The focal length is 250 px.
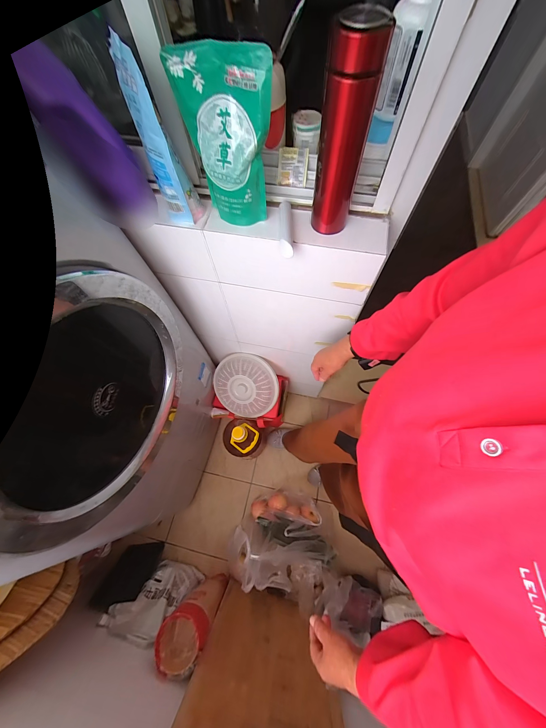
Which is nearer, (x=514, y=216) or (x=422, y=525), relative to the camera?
(x=422, y=525)

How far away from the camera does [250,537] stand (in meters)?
0.902

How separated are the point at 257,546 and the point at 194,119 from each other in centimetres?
109.9

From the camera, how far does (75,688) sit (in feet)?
1.864

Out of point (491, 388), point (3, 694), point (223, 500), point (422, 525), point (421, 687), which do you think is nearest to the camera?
point (491, 388)

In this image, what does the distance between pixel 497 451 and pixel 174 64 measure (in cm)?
52.1

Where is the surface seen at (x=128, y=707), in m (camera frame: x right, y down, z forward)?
(-0.323, 0.766, 0.561)

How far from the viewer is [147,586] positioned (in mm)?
890

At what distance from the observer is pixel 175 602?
87.2 centimetres

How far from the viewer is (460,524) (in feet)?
0.592

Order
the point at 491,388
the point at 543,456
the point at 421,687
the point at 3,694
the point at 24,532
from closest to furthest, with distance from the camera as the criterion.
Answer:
the point at 543,456
the point at 491,388
the point at 421,687
the point at 24,532
the point at 3,694

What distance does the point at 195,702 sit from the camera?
558mm

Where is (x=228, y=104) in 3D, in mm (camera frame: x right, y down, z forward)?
(-60, -346, 335)

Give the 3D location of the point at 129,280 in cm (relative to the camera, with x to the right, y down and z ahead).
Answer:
(-25.5, -14.8, 44.7)

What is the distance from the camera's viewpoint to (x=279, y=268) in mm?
512

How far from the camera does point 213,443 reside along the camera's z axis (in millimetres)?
1199

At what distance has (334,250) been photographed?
1.441ft

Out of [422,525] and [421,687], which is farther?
[421,687]

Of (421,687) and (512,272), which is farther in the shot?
(421,687)

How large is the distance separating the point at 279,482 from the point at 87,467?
0.767 meters

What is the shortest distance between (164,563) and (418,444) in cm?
117.2

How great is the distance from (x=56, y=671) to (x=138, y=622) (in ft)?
0.768

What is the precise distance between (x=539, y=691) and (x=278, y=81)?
2.408 feet
